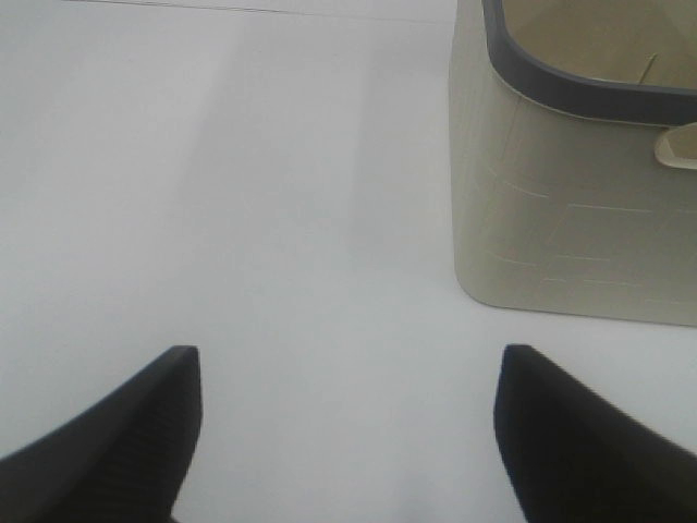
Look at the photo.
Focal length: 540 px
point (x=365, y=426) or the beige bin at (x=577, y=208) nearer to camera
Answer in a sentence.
I'd say the beige bin at (x=577, y=208).
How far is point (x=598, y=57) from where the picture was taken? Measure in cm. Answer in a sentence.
Its depth is about 51.1cm.
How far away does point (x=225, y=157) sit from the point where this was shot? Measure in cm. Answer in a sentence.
It's about 50.9cm away.
